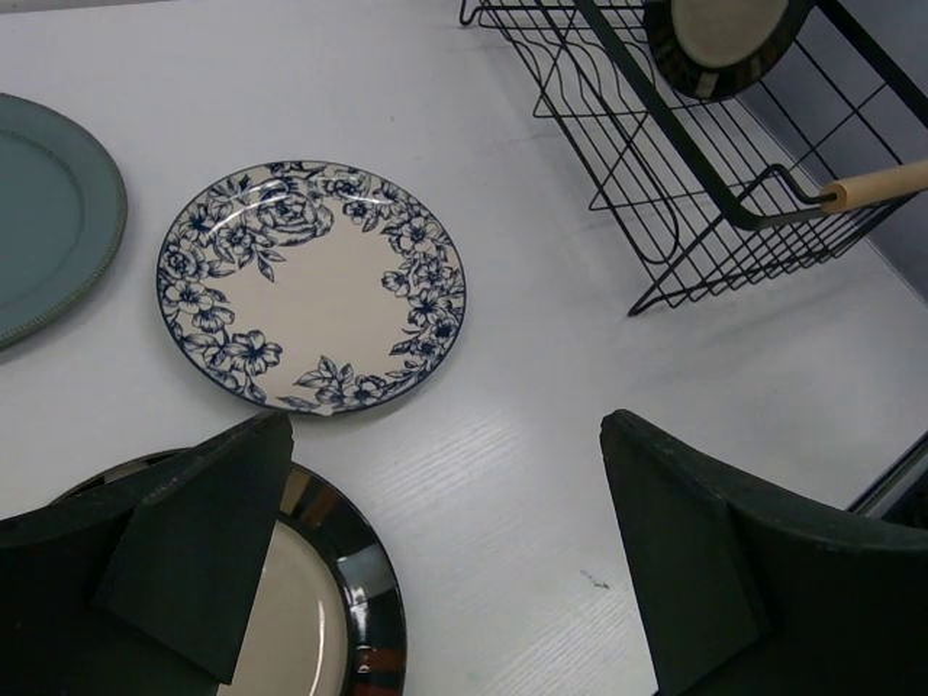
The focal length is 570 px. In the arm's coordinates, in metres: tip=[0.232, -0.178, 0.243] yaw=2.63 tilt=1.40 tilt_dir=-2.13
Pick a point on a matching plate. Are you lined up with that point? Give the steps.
Matching plate: pixel (326, 627)
Where the gripper would land, going straight down: (365, 558)
Error right in the image ~ -0.018 m
Error up in the image ~ -0.036 m
Image right, in the arm's axes = (cos(yaw), sin(yaw)) = (cos(2.63), sin(2.63)) = (-0.872, 0.490)
Image up, in the arm's axes = (-sin(yaw), cos(yaw)) = (-0.490, -0.872)
Move = error right * image right + error up * image up = -0.018 * (-0.872, 0.490) + (-0.036) * (-0.490, -0.872) = (0.033, 0.023) m
Target = tip + move = (0.232, -0.178) + (0.033, 0.023) = (0.265, -0.155) m
Distance to move = sqrt(0.033**2 + 0.023**2) = 0.040 m
Lined up (within 0.02 m)? 0.040 >= 0.02, so no
